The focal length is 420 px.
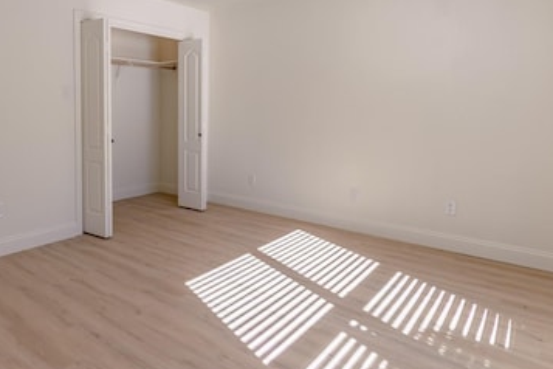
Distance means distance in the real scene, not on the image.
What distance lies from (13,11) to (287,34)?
291 cm

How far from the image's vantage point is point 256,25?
4.96 m

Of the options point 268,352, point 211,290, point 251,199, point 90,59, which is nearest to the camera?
point 268,352

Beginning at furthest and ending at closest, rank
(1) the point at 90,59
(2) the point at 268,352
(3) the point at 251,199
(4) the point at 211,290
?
1. (3) the point at 251,199
2. (1) the point at 90,59
3. (4) the point at 211,290
4. (2) the point at 268,352

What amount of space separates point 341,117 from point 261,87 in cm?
107

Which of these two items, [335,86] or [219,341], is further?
[335,86]

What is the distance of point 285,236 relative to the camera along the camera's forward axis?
4.45 m

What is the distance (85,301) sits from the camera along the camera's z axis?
108 inches

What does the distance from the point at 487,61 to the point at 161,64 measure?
3.70m

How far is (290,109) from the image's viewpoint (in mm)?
4895

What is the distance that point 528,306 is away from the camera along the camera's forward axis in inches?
128

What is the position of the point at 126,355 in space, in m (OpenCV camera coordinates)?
(-0.81, 0.89, 2.24)

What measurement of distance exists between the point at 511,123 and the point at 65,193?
4.02m

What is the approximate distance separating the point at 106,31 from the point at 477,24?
10.8ft

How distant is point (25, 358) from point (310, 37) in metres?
3.95

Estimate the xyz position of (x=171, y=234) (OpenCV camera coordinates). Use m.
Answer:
(-1.09, 0.50, 4.25)

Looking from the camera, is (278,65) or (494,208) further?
(278,65)

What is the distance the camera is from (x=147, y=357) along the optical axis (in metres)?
2.24

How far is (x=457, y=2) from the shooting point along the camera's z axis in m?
3.89

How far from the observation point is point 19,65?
3240 millimetres

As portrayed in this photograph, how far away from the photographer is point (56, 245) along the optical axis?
145 inches

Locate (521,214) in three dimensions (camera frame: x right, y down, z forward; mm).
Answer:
(1945, 202, 3973)

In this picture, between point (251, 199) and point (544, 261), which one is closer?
point (544, 261)
